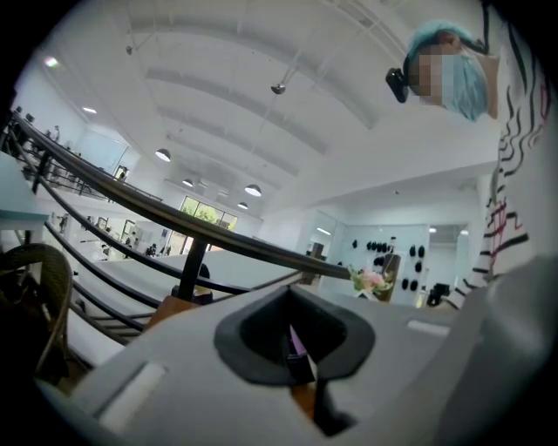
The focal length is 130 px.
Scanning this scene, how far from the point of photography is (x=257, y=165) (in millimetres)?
4967

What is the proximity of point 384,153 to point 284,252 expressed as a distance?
2.550 meters

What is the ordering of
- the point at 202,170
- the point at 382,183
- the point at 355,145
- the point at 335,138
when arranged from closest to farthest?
the point at 382,183 < the point at 355,145 < the point at 335,138 < the point at 202,170

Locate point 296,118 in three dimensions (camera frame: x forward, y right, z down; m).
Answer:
(2.981, 0.305, -2.826)

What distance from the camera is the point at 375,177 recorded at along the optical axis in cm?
190.0

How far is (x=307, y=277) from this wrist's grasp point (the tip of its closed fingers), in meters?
2.565

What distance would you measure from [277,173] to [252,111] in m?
2.517

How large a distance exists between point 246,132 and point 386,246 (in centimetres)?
573.7

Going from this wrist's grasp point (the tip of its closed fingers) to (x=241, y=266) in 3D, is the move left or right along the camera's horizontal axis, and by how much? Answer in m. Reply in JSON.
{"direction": "left", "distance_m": 0.731}

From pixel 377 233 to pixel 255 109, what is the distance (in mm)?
5288

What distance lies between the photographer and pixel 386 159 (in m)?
1.780

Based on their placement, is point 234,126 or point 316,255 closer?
point 316,255

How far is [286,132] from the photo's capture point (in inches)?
136.42

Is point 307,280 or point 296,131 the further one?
point 296,131

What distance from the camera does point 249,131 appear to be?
12.148 feet

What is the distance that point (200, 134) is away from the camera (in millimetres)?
3917

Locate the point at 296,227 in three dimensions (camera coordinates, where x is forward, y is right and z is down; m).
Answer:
(4.092, 0.331, 0.126)

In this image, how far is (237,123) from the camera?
345.2cm

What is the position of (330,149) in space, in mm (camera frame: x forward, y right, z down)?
(3519, 1356, -2233)

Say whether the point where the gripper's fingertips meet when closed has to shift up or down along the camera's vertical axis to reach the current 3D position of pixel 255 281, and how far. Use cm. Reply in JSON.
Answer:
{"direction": "down", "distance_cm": 92.6}

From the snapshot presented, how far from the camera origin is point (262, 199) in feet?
21.625

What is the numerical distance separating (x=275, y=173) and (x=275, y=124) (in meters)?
2.113

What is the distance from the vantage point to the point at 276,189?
5.964 metres

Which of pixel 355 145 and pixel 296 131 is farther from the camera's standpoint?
pixel 296 131

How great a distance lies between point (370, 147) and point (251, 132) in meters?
3.534

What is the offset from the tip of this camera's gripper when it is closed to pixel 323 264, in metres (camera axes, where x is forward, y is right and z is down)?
(0.647, 0.223, 0.192)

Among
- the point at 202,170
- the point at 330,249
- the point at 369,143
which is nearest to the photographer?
the point at 369,143
